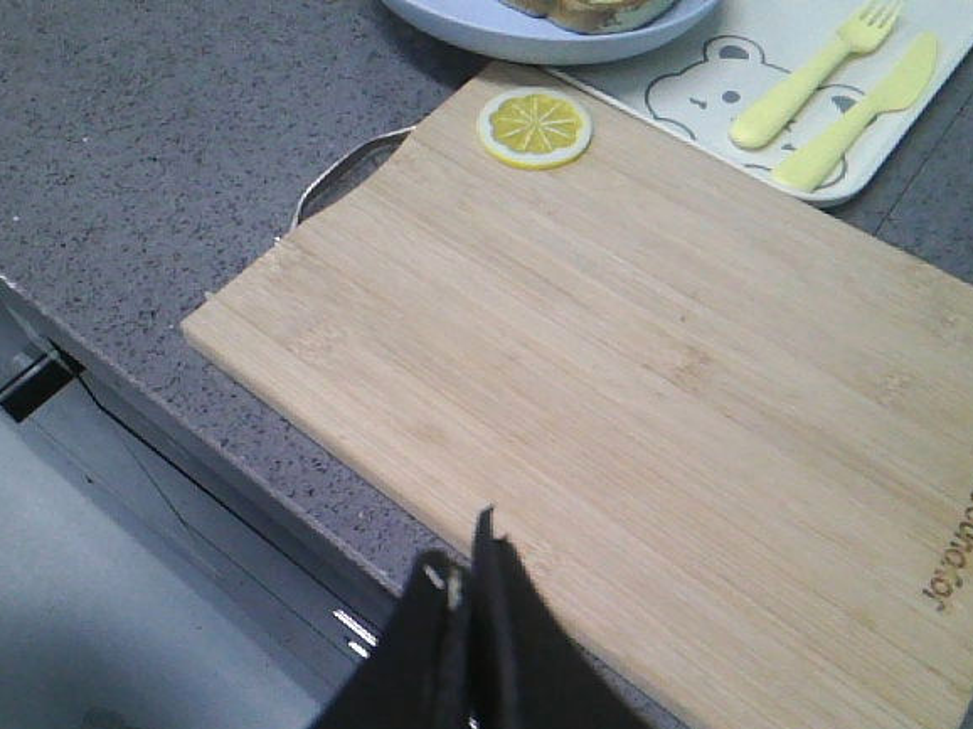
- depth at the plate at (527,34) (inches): 16
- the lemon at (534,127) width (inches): 2
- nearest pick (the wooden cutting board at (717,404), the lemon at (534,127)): wooden cutting board
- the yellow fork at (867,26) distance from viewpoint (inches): 19
